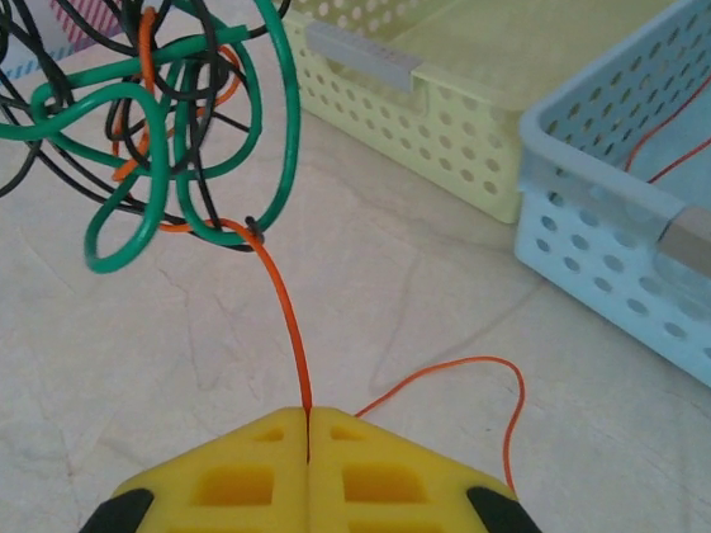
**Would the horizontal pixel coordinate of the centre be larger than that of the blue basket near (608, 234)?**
no

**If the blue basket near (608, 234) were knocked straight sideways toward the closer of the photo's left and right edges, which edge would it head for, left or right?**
right

